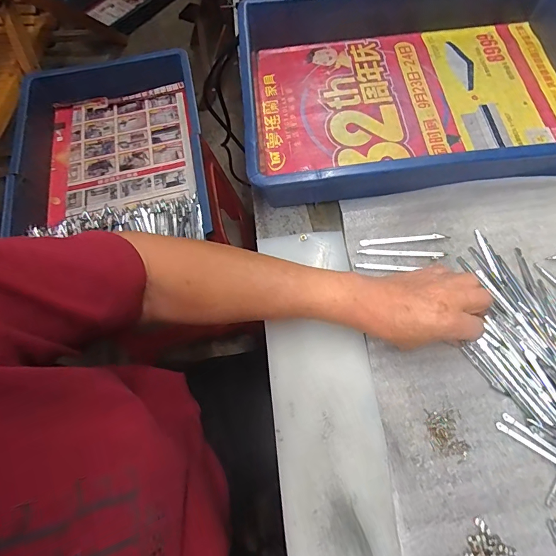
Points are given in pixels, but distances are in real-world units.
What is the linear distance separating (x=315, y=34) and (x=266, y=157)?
0.206 metres

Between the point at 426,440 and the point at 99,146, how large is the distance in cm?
66.3

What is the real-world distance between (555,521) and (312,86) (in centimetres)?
50.8

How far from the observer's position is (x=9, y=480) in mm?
193

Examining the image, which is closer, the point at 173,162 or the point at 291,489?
the point at 291,489

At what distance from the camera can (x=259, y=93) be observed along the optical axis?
473mm

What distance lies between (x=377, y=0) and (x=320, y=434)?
0.515 metres

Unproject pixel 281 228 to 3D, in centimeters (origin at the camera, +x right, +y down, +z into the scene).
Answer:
(0.6, -5.7, 42.1)

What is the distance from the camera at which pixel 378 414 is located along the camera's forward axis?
35.0 cm

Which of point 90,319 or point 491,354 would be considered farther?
point 491,354

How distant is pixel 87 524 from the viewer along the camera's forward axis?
0.221 m

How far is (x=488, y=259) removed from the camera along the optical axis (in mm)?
386

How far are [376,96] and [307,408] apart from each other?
0.379m

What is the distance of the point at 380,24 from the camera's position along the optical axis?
0.474m

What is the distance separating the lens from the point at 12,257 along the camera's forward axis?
0.230m

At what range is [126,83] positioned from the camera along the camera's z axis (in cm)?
67.2

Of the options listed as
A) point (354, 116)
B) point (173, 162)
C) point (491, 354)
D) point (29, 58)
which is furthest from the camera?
point (29, 58)

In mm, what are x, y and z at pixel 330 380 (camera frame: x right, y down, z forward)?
(50, 90, 356)

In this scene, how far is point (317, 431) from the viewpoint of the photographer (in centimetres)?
34.7

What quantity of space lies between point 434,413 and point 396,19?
0.489 metres

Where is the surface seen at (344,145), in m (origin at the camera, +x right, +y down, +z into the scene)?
(0.082, -0.163, 0.440)

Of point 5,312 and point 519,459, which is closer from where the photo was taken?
point 5,312

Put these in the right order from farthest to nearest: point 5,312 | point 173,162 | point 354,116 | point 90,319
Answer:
point 173,162 → point 354,116 → point 90,319 → point 5,312
